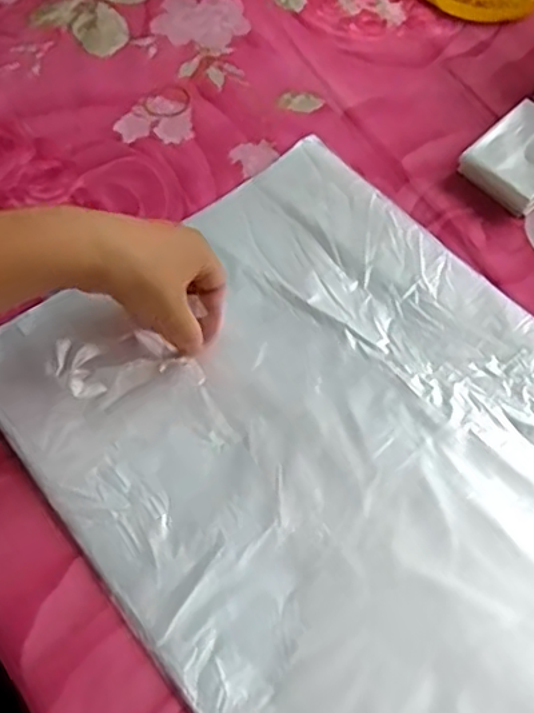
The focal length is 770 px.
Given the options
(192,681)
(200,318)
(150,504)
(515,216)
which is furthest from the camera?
(515,216)

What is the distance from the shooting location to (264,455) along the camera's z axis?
0.459 metres

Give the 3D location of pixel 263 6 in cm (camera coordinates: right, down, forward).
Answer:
(-0.3, -31.6, 67.2)

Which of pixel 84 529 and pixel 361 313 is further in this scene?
pixel 361 313

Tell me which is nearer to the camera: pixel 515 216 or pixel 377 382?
pixel 377 382

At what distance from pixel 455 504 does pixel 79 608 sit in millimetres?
213

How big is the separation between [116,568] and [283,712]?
4.47 inches

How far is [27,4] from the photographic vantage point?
2.258ft

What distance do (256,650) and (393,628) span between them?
72 millimetres

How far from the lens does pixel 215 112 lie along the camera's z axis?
0.612 metres

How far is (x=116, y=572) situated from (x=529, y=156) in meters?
0.403

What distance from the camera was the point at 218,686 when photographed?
1.304ft

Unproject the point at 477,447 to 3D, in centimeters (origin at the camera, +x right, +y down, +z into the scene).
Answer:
(12.5, 5.4, 45.8)

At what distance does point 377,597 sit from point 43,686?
0.177 metres

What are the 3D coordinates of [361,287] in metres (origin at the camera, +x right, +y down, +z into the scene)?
(0.064, -0.047, 0.521)

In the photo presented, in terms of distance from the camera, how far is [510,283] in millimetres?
528

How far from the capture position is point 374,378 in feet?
1.582

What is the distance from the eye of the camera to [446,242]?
1.785 feet

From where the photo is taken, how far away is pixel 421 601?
0.414m

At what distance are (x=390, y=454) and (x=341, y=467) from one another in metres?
0.030

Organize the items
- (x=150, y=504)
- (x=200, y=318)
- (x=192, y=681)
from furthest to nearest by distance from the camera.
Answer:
(x=200, y=318), (x=150, y=504), (x=192, y=681)

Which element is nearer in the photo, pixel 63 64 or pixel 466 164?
pixel 466 164

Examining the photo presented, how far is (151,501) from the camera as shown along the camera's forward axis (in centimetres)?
44.7
